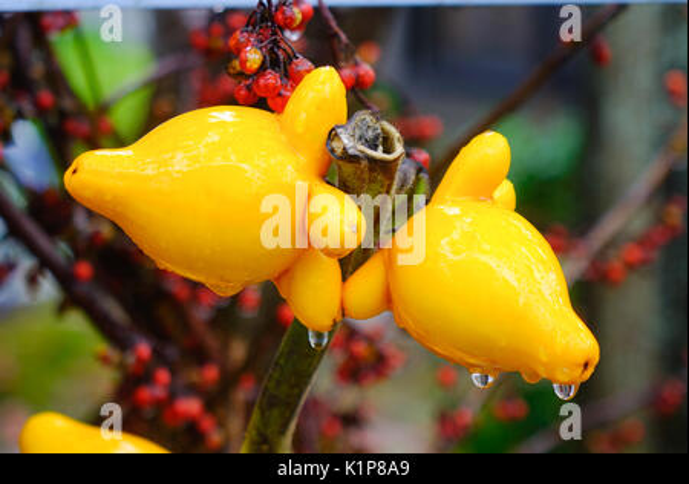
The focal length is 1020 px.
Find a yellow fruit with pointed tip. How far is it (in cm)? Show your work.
Pixel: (233, 193)
Edge pixels: (65, 181), (355, 206)
Size in pixels = √((355 - 65)² + (206 - 181)²) = 291 px
Physical size ≈ 6.0 cm
Distance from the camera = focal length · physical size / size in pixels = 1020 · 6.0 / 291 = 21.0 cm
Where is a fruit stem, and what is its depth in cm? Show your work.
Pixel: (294, 354)
Edge pixels: (264, 452), (380, 121)
Size in pixels = √((380 - 264)² + (452 - 121)²) = 351 px
Physical size ≈ 8.2 cm
Distance from the camera = focal length · physical size / size in pixels = 1020 · 8.2 / 351 = 23.8 cm
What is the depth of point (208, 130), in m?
0.211
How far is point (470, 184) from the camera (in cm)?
22.4
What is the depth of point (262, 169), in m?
0.208
